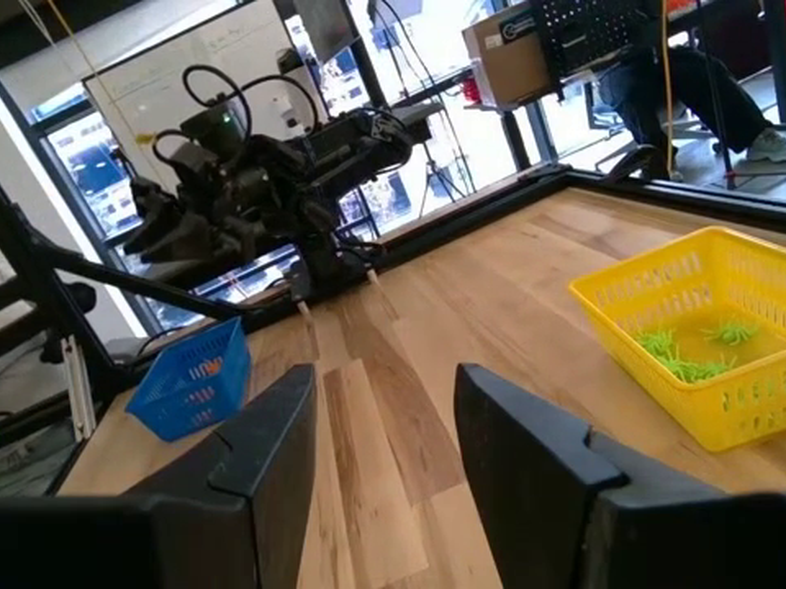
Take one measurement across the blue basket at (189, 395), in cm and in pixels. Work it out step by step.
True size: about 14.2 cm
Edges: (128, 411), (249, 360)
Size in pixels = sqrt((249 - 128)^2 + (411 - 360)^2) = 131 px
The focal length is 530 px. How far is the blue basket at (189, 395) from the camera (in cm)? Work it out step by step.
Distance from the camera = focal length * true size / size in pixels = 530 * 14.2 / 131 = 57.5 cm
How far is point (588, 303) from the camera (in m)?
0.348
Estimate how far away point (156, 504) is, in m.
0.035
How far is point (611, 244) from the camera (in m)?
0.546
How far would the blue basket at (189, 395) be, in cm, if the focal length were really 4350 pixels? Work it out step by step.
Distance from the camera = focal length * true size / size in pixels = 4350 * 14.2 / 131 = 471.5 cm
